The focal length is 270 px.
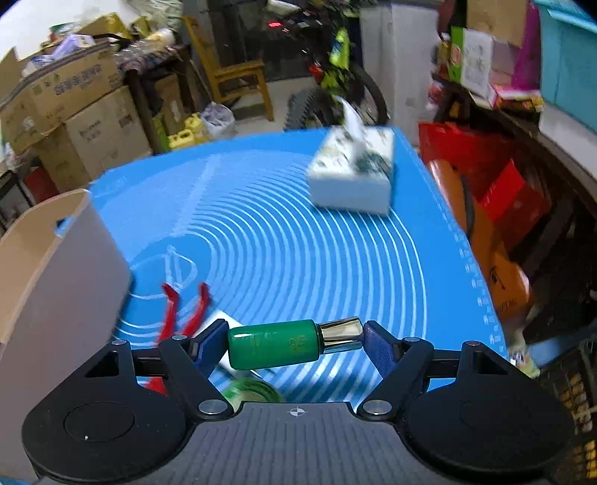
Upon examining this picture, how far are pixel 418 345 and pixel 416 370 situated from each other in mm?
18

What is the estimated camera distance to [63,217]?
0.244 m

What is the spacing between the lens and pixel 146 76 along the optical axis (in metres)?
0.960

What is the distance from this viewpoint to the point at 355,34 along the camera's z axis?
130.7 centimetres

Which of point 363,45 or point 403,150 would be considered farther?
point 363,45

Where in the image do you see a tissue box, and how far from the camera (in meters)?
(353, 171), 0.275 meters

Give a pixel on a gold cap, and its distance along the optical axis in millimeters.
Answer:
(341, 335), 131 millimeters

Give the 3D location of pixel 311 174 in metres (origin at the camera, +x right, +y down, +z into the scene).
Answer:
(0.016, -0.096, 0.291)

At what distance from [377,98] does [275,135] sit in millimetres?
941

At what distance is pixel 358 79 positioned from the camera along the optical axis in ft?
3.491

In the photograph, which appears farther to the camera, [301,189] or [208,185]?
[208,185]

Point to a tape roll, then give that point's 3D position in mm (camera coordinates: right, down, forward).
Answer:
(250,390), at (-32, 87, 175)

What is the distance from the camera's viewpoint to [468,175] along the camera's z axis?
0.774 meters

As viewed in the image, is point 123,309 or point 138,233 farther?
point 138,233

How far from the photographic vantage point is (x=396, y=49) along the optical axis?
91.7cm

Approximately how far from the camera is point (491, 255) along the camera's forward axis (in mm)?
526

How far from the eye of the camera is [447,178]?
0.519 m

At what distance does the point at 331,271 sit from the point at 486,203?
0.681 m

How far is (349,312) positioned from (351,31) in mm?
1900

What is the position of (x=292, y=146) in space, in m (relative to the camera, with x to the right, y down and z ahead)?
(-0.008, -0.200, 0.446)
